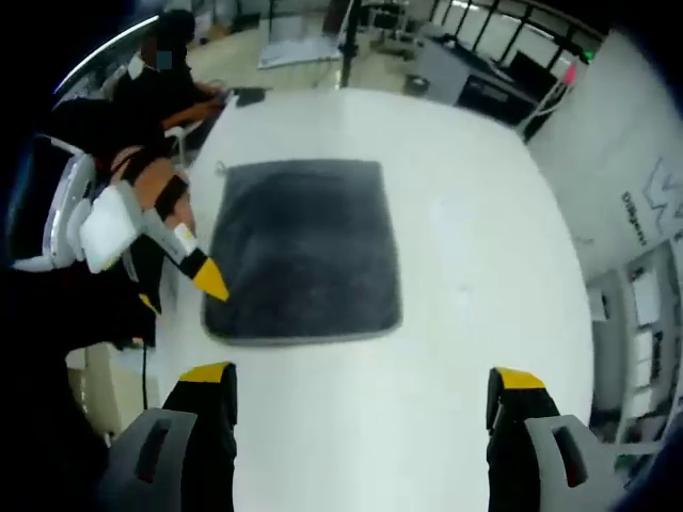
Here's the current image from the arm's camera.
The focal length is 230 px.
Let me check the distance from the spot at (176, 352) to the dark grey towel at pixel (304, 245). roughly 0.312 m
What's the z-distance of the spot at (531, 286) from the camera? roughly 0.436 m
Seen from the camera, which is farther off, the dark grey towel at pixel (304, 245) or the spot at (365, 153)? the spot at (365, 153)
Depth check: which is nearer the camera, the spot at (519, 171) or the spot at (176, 352)? the spot at (176, 352)
Quick sanity check: the spot at (275, 264) more than 0.5 m out from the camera? Yes or no? no
